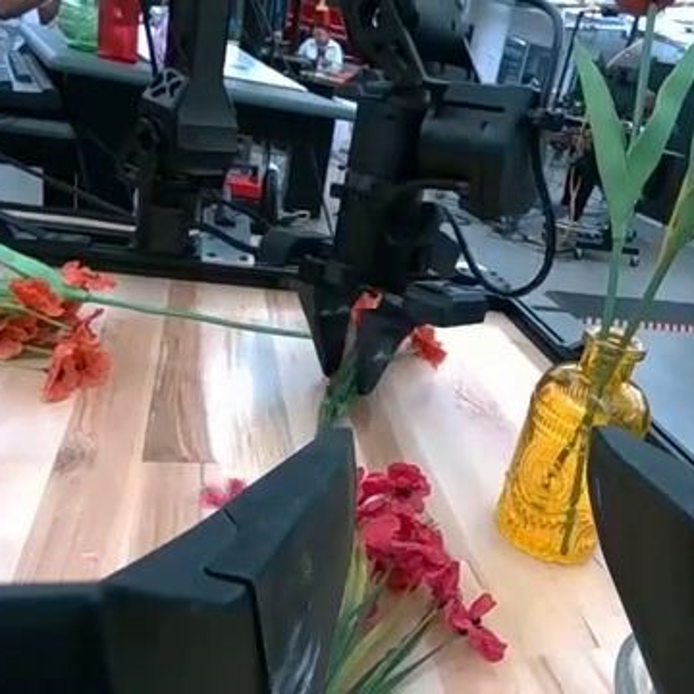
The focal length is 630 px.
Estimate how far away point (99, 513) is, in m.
0.312
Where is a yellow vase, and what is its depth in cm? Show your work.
Pixel: (546, 521)
Edges: (543, 557), (614, 335)
Span in pixels = √((614 - 543)² + (557 - 335)²) = 233 px
Physical span ≈ 13.0 cm
Depth = focal length × physical span / span in pixels = 630 × 13.0 / 233 = 35.2 cm
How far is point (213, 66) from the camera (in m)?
0.520
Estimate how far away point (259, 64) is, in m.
1.214
